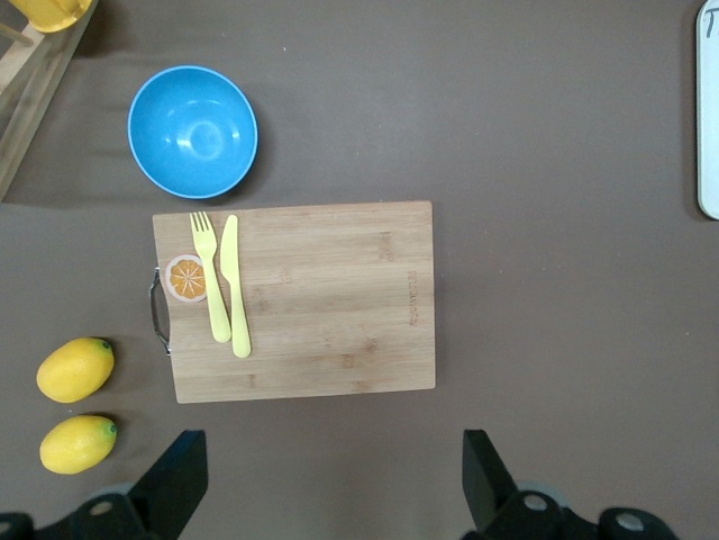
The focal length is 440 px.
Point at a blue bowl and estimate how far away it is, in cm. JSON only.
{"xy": [191, 120], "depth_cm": 48.8}
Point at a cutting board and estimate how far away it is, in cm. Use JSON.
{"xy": [338, 276], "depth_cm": 52.8}
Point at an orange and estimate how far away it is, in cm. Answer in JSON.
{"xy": [183, 272], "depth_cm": 51.5}
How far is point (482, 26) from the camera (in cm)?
49.9
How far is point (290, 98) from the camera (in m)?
0.504
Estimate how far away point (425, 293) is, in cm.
53.5
